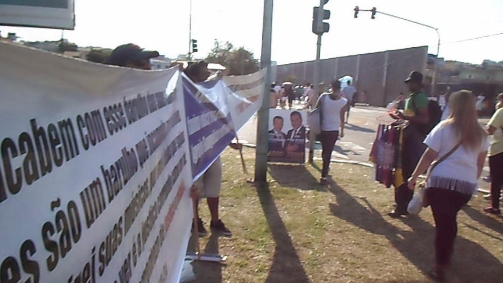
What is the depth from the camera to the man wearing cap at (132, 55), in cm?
333.2
